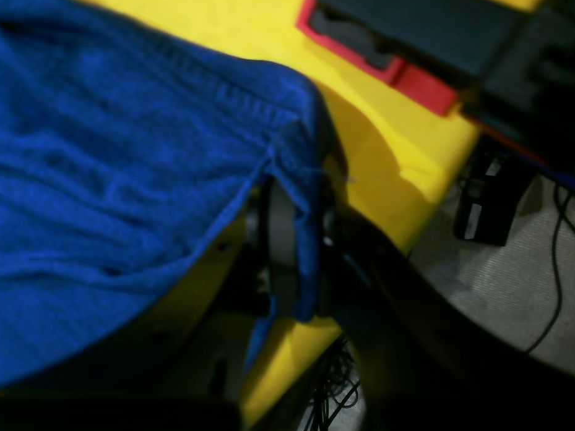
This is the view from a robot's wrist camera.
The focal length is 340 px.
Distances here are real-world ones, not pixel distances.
[INFO] Distance (point [125, 221], point [116, 51]): 2.8 in.
[INFO] point [125, 221] distance to camera: 5.9 in.
[INFO] point [304, 93] depth estimate: 4.8 in.
[INFO] estimated depth of point [118, 183]: 5.9 in.
[INFO] point [116, 51] depth: 5.7 in.
